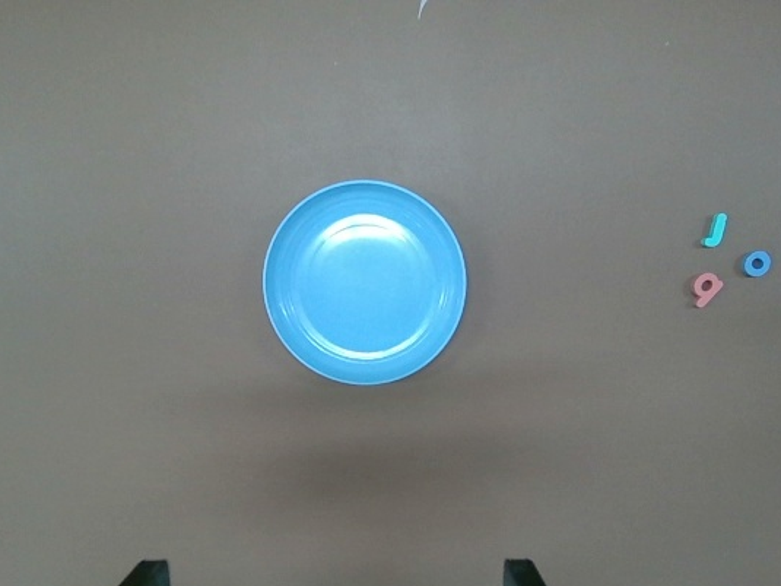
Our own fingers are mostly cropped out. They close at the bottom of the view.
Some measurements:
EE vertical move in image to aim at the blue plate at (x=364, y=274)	up
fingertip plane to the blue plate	41.1 centimetres
